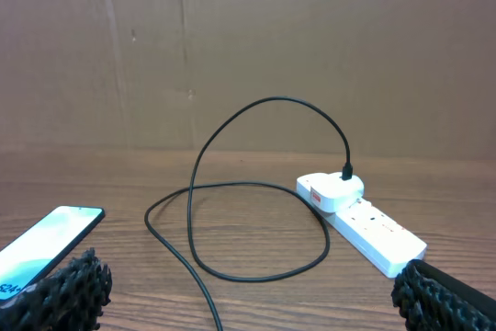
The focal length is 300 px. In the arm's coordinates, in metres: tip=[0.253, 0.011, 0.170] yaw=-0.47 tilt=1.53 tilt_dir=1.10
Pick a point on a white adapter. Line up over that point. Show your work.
White adapter: pixel (330, 191)
Going straight down, the gripper lands: below the picture
Error right in the picture ≈ 0.091 m
Error up in the picture ≈ 0.264 m
Picture right, in the arm's axes = (cos(yaw), sin(yaw)) = (cos(-0.47), sin(-0.47)) = (0.892, -0.453)
Picture up, in the arm's axes = (-sin(yaw), cos(yaw)) = (0.453, 0.892)
Move = error right × picture right + error up × picture up = 0.091 × (0.892, -0.453) + 0.264 × (0.453, 0.892) = (0.201, 0.194) m
Target = tip + move = (0.253, 0.011) + (0.201, 0.194) = (0.454, 0.205) m
Distance to move = √(0.201² + 0.194²) = 0.279 m
Lined up before the move (within 0.02 m)? 0.279 ≥ 0.02, so no
